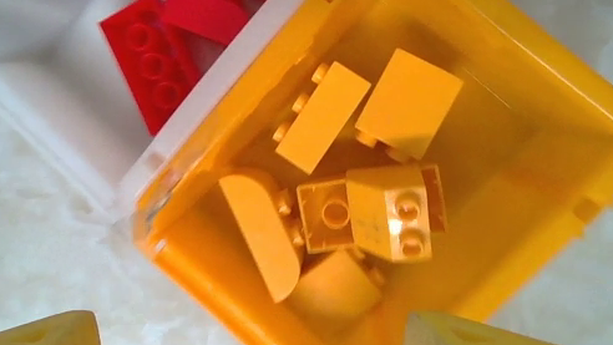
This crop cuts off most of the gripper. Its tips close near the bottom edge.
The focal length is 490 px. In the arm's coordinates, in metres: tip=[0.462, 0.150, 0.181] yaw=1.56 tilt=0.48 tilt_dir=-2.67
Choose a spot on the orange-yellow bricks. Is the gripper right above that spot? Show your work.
Orange-yellow bricks: pixel (373, 207)
Going straight down, the gripper lands at: (320, 215)
Offset right in the image ≈ 0.024 m
Offset up in the image ≈ 0.008 m
Image right, in the arm's axes = (cos(yaw), sin(yaw)) = (cos(1.56), sin(1.56)) = (0.011, 1.000)
Image up, in the arm's axes = (-sin(yaw), cos(yaw)) = (-1.000, 0.011)
Move = offset right × image right + offset up × image up = 0.024 × (0.011, 1.000) + 0.008 × (-1.000, 0.011) = (-0.008, 0.024) m
New position = tip + move = (0.462, 0.150) + (-0.008, 0.024) = (0.454, 0.174) m
Distance to move = √((-0.008)² + 0.024²) = 0.025 m
Lined up (within 0.02 m)? 0.025 ≥ 0.02, so no
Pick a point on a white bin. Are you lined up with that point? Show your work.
White bin: pixel (36, 14)
Going straight down, the gripper lands at: (320, 215)
Offset right in the image ≈ -0.138 m
Offset up in the image ≈ 0.100 m
Image right, in the arm's axes = (cos(yaw), sin(yaw)) = (cos(1.56), sin(1.56)) = (0.011, 1.000)
Image up, in the arm's axes = (-sin(yaw), cos(yaw)) = (-1.000, 0.011)
Move = offset right × image right + offset up × image up = -0.138 × (0.011, 1.000) + 0.100 × (-1.000, 0.011) = (-0.102, -0.137) m
New position = tip + move = (0.462, 0.150) + (-0.102, -0.137) = (0.360, 0.013) m
Distance to move = √((-0.102)² + (-0.137)²) = 0.171 m
Lined up (within 0.02 m)? 0.171 ≥ 0.02, so no
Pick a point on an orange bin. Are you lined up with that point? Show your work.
Orange bin: pixel (530, 138)
Going straight down, the gripper lands at: (320, 215)
Offset right in the image ≈ 0.096 m
Offset up in the image ≈ 0.035 m
Image right, in the arm's axes = (cos(yaw), sin(yaw)) = (cos(1.56), sin(1.56)) = (0.011, 1.000)
Image up, in the arm's axes = (-sin(yaw), cos(yaw)) = (-1.000, 0.011)
Move = offset right × image right + offset up × image up = 0.096 × (0.011, 1.000) + 0.035 × (-1.000, 0.011) = (-0.034, 0.096) m
New position = tip + move = (0.462, 0.150) + (-0.034, 0.096) = (0.428, 0.246) m
Distance to move = √((-0.034)² + 0.096²) = 0.102 m
Lined up (within 0.02 m)? 0.102 ≥ 0.02, so no
